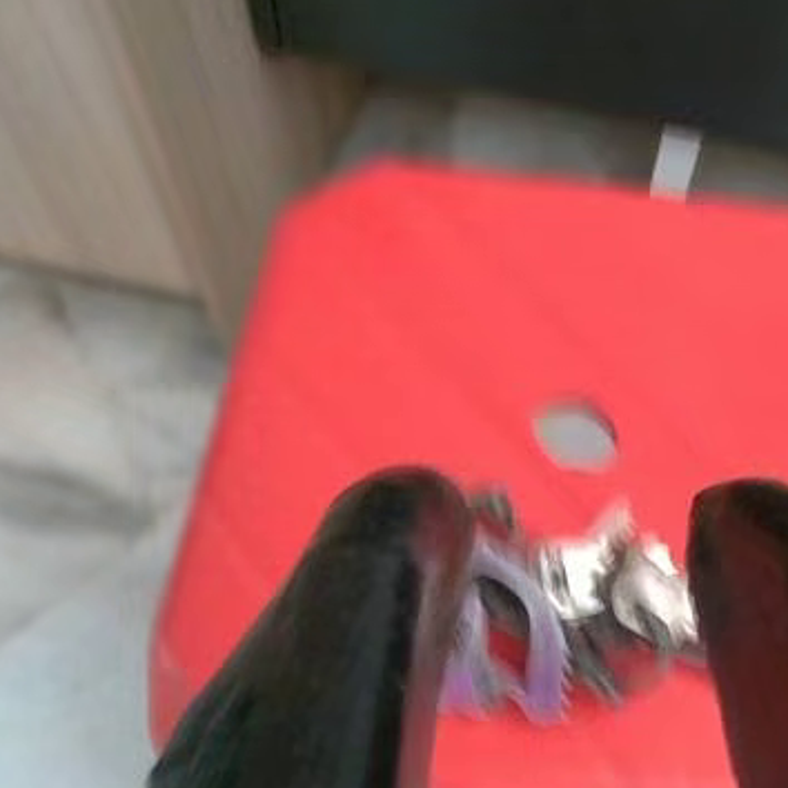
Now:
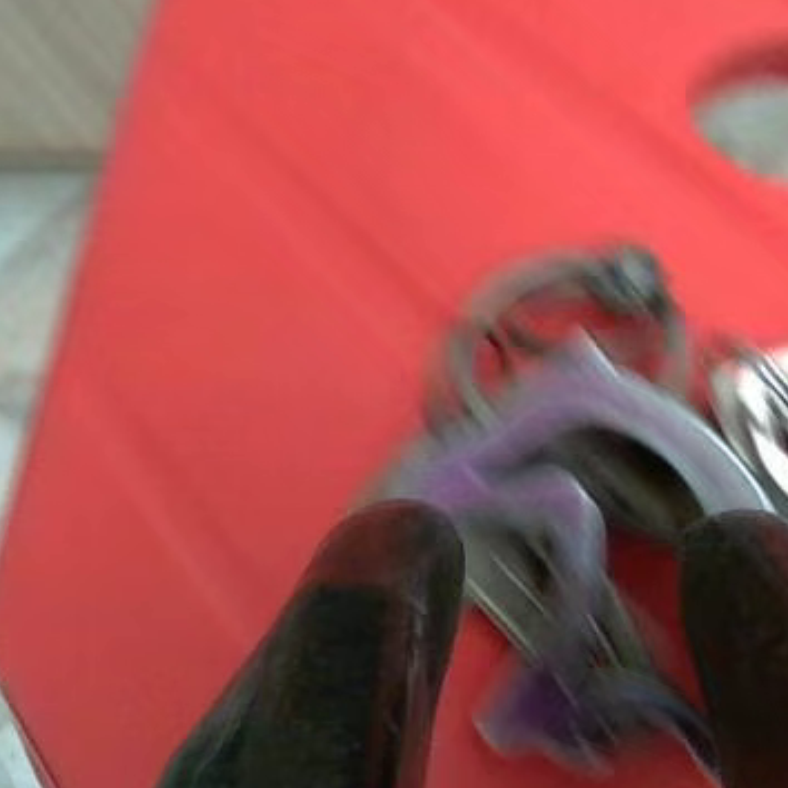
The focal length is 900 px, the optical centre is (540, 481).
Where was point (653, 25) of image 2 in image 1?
[523, 373]
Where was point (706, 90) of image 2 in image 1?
[543, 409]
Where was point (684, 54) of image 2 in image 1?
[535, 390]
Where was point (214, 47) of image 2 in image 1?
[306, 337]
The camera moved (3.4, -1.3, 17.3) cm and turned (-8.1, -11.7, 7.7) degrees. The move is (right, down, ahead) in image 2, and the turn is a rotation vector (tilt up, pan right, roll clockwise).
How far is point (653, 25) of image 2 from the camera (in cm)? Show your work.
In image 1: (523, 373)
Lens distortion: small
With the camera's turn undone = (523, 373) rotated by (8.1, 11.7, -7.7) degrees = (687, 229)
Shift in y = 229 - 25 = 204 px
Pixels from centre = 229 - 481 = -252 px
Depth = (focal length × move down - pixels from centre × move ahead) / shift = (900 × (-1.3) - (-252) × 17.3) / 204 = (-1170 - (-4359.6)) / 204 = 3189.6 / 204 = 15.6 cm
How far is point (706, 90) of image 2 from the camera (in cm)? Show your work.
In image 1: (543, 409)
Lens distortion: small
With the camera's turn undone = (543, 409) rotated by (8.1, 11.7, -7.7) degrees = (712, 263)
Shift in y = 263 - 90 = 173 px
Pixels from centre = 263 - 481 = -218 px
Depth = (focal length × move down - pixels from centre × move ahead) / shift = (900 × (-1.3) - (-218) × 17.3) / 173 = (-1170 - (-3771.4)) / 173 = 2601.4 / 173 = 15.0 cm
